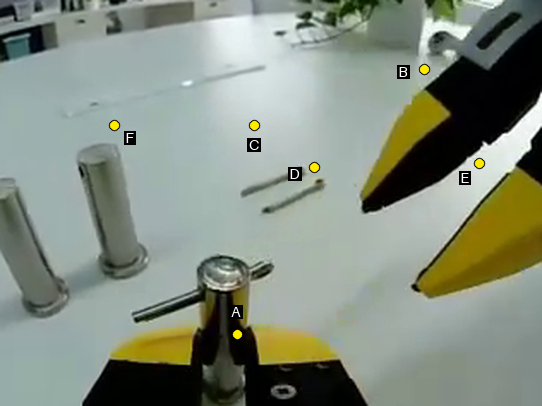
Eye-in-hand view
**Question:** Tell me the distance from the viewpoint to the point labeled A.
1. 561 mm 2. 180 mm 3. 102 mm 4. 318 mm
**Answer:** 3

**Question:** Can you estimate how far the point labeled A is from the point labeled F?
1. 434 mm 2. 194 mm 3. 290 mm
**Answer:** 3

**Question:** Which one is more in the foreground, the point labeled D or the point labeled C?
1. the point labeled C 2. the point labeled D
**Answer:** 2

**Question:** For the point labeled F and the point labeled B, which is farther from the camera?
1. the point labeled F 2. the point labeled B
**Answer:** 2

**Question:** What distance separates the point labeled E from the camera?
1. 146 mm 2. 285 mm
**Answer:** 2

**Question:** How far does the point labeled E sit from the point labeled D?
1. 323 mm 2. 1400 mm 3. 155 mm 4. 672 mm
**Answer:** 3

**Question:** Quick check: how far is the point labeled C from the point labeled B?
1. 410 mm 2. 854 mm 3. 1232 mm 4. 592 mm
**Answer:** 1

